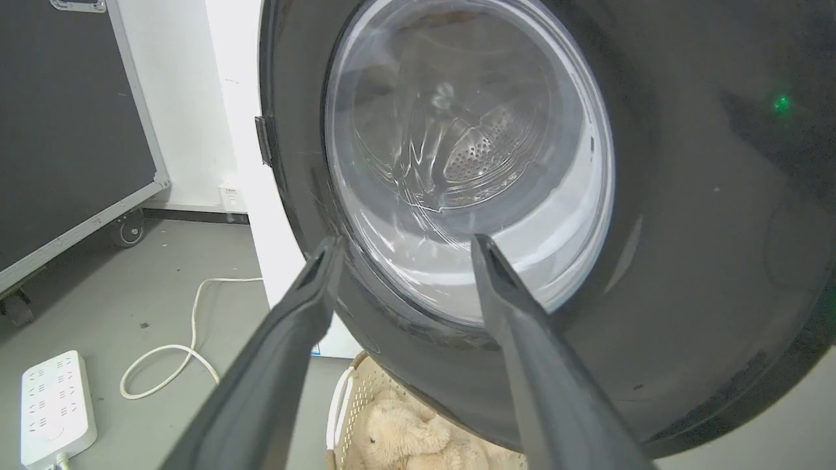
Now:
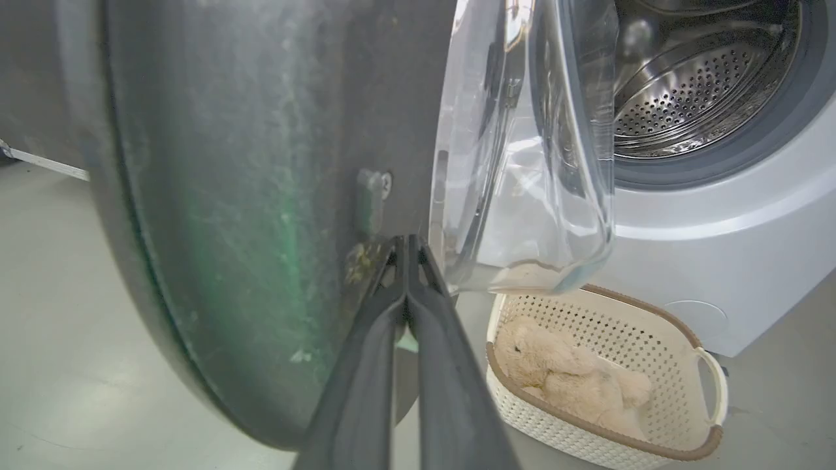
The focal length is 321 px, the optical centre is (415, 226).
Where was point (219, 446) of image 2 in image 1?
out of view
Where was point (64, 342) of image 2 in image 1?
out of view
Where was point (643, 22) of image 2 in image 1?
[446, 83]
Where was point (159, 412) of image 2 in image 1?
out of view
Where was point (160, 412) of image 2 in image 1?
out of view
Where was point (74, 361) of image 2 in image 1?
out of view
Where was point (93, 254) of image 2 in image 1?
out of view
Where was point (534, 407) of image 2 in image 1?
out of view
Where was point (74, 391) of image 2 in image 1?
out of view
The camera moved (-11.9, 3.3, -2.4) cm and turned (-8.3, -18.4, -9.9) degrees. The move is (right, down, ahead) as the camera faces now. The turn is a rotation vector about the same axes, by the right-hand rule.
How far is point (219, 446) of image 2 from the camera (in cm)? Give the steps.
In image 1: out of view, so can't triangulate
Depth: about 49.3 cm
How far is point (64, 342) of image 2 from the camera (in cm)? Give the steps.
In image 1: out of view, so can't triangulate
Depth: about 58.1 cm
